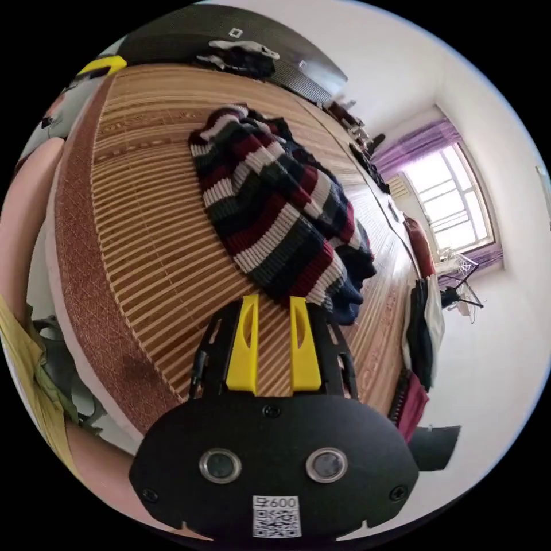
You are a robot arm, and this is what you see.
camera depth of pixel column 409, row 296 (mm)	538
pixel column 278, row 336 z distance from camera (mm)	208
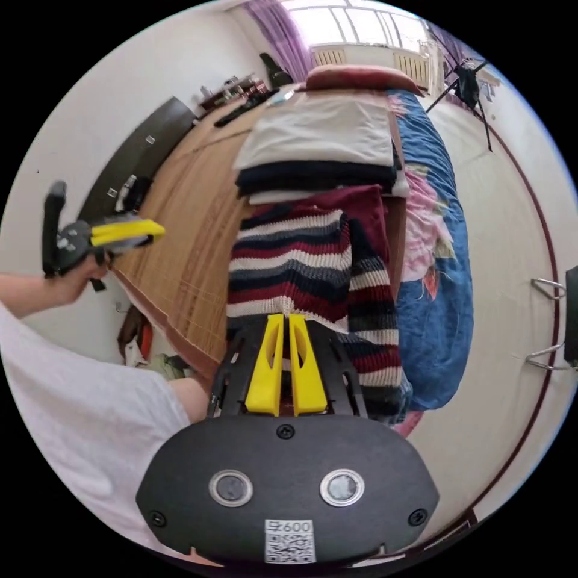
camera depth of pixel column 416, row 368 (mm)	256
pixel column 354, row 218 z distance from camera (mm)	263
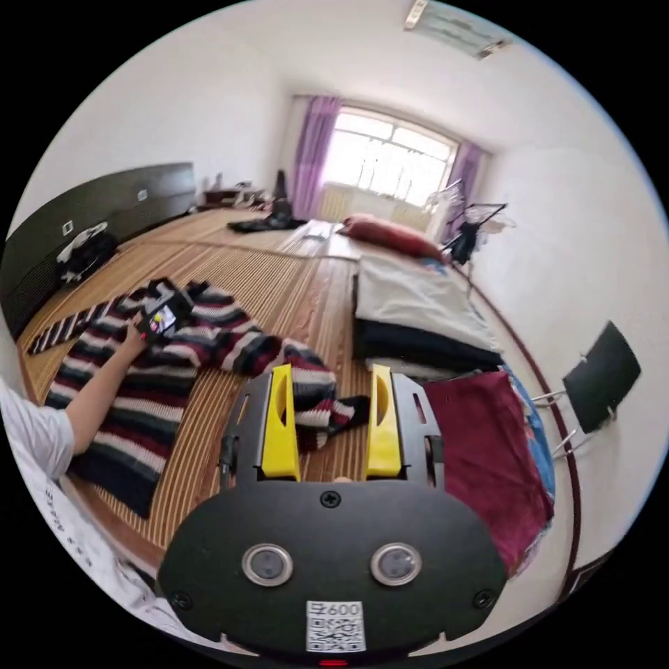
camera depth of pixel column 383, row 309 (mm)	462
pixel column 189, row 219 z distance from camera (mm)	1304
